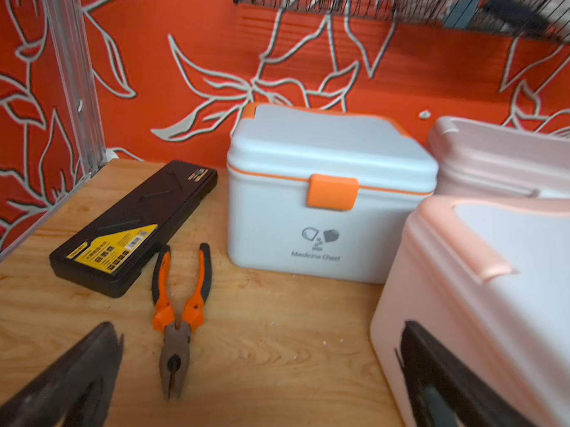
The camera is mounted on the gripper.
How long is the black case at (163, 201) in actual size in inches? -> 9.4 inches
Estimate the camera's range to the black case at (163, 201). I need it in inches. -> 15.5 inches
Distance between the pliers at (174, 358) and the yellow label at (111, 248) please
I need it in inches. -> 5.5 inches
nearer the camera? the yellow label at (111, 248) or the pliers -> The pliers
